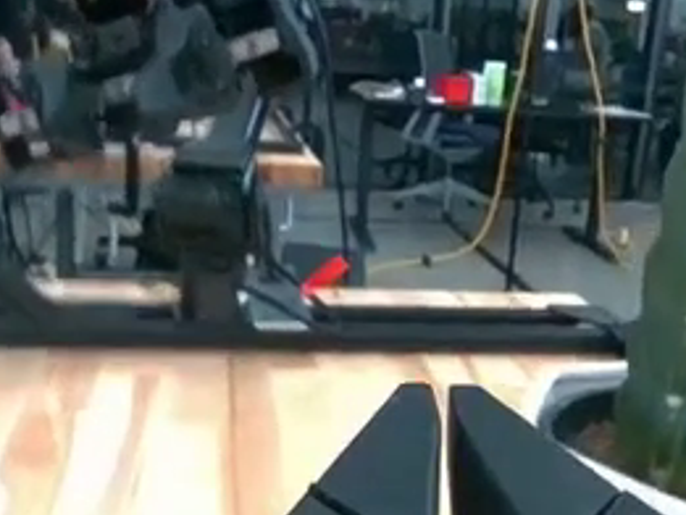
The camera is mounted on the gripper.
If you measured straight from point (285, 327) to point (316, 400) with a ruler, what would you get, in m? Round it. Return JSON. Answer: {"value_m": 0.11}
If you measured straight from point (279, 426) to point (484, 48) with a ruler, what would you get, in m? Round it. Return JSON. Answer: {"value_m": 4.39}
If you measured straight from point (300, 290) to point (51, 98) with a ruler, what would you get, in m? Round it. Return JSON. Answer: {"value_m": 0.36}
